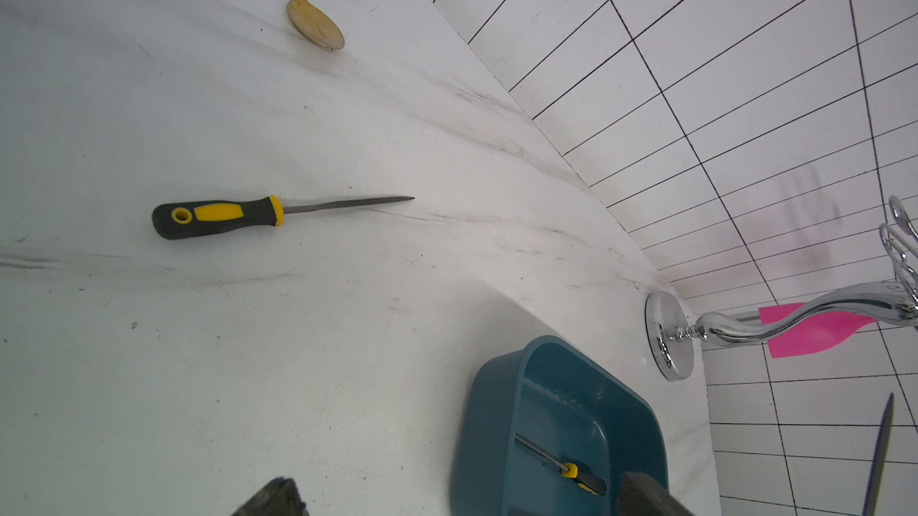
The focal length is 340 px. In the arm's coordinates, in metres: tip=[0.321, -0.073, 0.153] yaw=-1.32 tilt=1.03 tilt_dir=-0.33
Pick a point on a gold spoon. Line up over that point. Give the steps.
Gold spoon: at (312, 22)
Going straight down, the gripper lands at: (285, 455)
Error right in the picture: about -0.027 m, ignoring height (the point only appears right of the landing spot because of the viewpoint)
Error up in the picture: about 0.282 m
Picture right, in the arm's axes = (cos(yaw), sin(yaw)) = (cos(-1.32), sin(-1.32)) = (0.248, -0.969)
Picture up, in the arm's axes = (-sin(yaw), cos(yaw)) = (0.969, 0.248)
Move = error right * picture right + error up * picture up = -0.027 * (0.248, -0.969) + 0.282 * (0.969, 0.248) = (0.267, 0.096) m
Target = tip + move = (0.321, -0.073) + (0.267, 0.096) = (0.588, 0.023) m
Distance to move = sqrt(0.267^2 + 0.096^2) = 0.284 m
Lined up before moving (within 0.02 m)? 0.284 >= 0.02, so no
